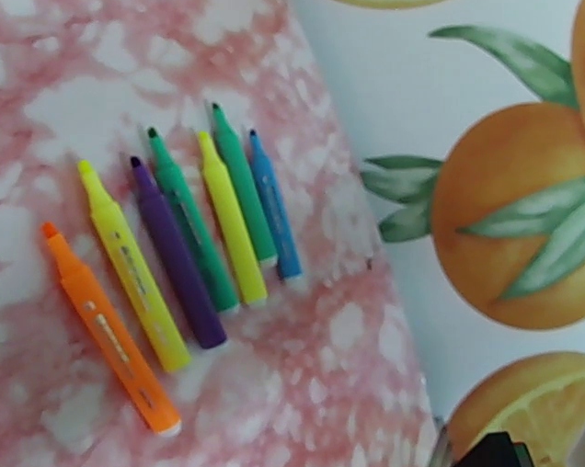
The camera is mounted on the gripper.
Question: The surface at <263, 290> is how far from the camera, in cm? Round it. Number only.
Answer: 41

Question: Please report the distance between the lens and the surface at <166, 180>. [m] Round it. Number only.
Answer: 0.36

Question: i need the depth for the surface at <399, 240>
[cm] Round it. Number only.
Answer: 75

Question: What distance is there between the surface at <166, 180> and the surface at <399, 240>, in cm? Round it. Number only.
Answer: 44

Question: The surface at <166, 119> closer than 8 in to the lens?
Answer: no

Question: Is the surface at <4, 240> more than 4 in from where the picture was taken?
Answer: yes

